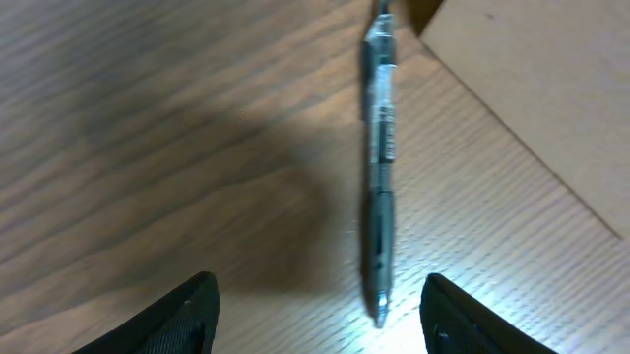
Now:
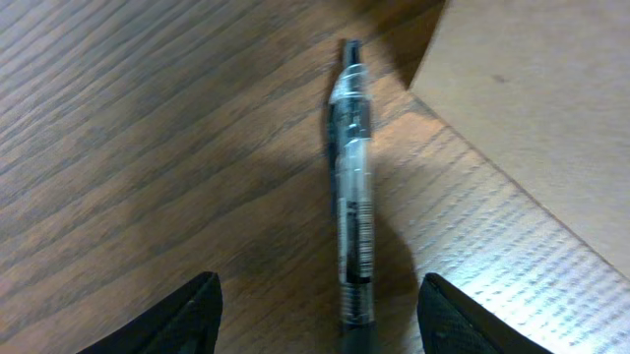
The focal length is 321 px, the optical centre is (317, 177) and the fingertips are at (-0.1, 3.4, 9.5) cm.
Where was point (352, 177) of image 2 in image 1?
[383, 91]
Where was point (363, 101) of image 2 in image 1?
[392, 40]
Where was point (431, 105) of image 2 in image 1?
[435, 48]
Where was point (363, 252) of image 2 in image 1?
[388, 141]
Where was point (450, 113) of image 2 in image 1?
[449, 52]
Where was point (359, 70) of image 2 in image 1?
[389, 18]
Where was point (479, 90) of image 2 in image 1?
[474, 28]
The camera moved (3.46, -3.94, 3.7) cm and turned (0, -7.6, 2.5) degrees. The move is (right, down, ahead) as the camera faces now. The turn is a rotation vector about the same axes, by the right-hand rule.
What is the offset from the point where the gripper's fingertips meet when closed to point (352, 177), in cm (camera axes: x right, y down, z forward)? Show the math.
Same point in image 1: (383, 91)
Lens distortion: small
With the camera's turn undone = (383, 91) rotated by (0, 7.6, -2.5) degrees = (425, 84)
Parallax in y = 84 − 177 = -93 px
Pixels from centre = 84 − 177 = -93 px
Depth = (focal length × move down − pixels from centre × move ahead) / parallax = (321 × (-3.94) − (-93) × 3.7) / (-93) = (-1264.74 − (-344.1)) / (-93) = -920.64 / (-93) = 9.9 cm
Right of the camera = (x − centre x) × depth / focal length = (352 − 317) × 9.9 / 321 = 1.1 cm
Down from the camera = (y − centre y) × depth / focal length = (177 − 177) × 9.9 / 321 = 0.0 cm
From the fingertips = (right, down, depth) − fingertips = (1.1, 0.0, 9.9) − (-0.1, 3.4, 9.5) = (1.2, -3.4, 0.4) cm
Between the fingers? no
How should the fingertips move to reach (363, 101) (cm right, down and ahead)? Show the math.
Same point in image 1: (392, 40)
Lens distortion: small
With the camera's turn undone = (392, 40) rotated by (0, 7.6, -2.5) degrees = (432, 30)
Parallax in y = 30 − 101 = -71 px
Pixels from centre = 30 − 177 = -147 px
Depth = (focal length × move down − pixels from centre × move ahead) / parallax = (321 × (-3.94) − (-147) × 3.7) / (-71) = (-1264.74 − (-543.9)) / (-71) = -720.84 / (-71) = 10.2 cm
Right of the camera = (x − centre x) × depth / focal length = (363 − 317) × 10.2 / 321 = 1.5 cm
Down from the camera = (y − centre y) × depth / focal length = (101 − 177) × 10.2 / 321 = -2.4 cm
From the fingertips = (right, down, depth) − fingertips = (1.5, -2.4, 10.2) − (-0.1, 3.4, 9.5) = (1.6, -5.8, 0.7) cm
Between the fingers? no
